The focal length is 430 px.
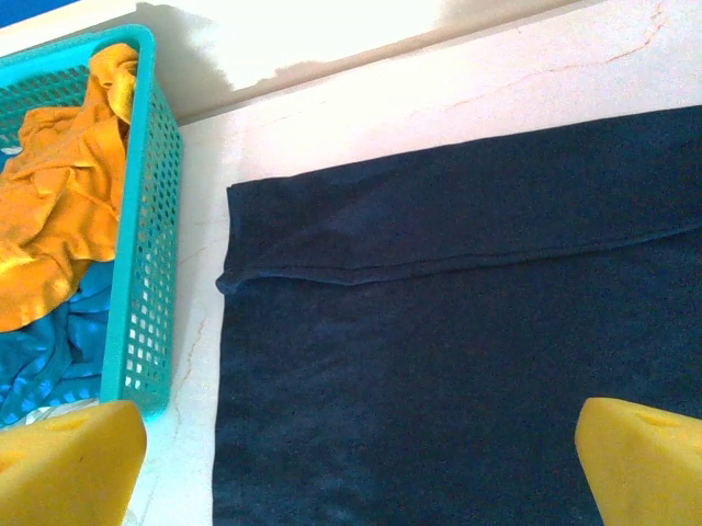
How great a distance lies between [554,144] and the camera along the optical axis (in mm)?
349

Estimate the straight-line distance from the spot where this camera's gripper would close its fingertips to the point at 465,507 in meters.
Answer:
0.227

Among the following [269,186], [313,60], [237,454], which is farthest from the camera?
[313,60]

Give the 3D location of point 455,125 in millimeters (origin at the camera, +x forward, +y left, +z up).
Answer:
(381, -92, 121)

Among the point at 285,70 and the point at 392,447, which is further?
the point at 285,70

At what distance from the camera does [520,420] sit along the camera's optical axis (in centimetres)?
28.3

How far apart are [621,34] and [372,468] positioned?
0.419 m

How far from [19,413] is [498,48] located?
49.4 centimetres

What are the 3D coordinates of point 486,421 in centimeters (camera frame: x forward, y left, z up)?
(28.8, -9.0, -10.7)

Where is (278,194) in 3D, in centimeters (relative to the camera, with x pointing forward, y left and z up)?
(38.7, 6.6, 6.1)

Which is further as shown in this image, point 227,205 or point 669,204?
point 227,205

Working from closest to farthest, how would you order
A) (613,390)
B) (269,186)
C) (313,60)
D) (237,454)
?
(613,390) → (237,454) → (269,186) → (313,60)

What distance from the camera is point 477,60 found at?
1.317 feet

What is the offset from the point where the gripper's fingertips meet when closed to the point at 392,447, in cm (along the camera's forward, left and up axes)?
(20.2, -2.6, -9.2)

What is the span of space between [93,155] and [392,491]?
344 millimetres

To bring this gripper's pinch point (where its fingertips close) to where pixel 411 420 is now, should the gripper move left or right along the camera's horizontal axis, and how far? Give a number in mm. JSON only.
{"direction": "right", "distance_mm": 40}

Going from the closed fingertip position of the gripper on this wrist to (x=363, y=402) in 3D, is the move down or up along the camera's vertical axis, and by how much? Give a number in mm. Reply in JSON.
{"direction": "down", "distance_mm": 66}

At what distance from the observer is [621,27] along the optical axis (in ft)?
1.249

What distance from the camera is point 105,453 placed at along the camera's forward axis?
0.082 metres

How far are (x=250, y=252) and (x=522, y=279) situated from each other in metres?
0.218

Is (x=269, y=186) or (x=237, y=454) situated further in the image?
(x=269, y=186)

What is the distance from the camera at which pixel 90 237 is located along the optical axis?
1.099 feet

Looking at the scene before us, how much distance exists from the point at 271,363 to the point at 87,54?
31.5 cm

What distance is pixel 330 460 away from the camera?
301 millimetres

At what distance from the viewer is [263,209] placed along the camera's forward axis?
38.4 cm

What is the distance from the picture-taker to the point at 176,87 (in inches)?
17.38

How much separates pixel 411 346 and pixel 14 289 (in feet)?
0.952
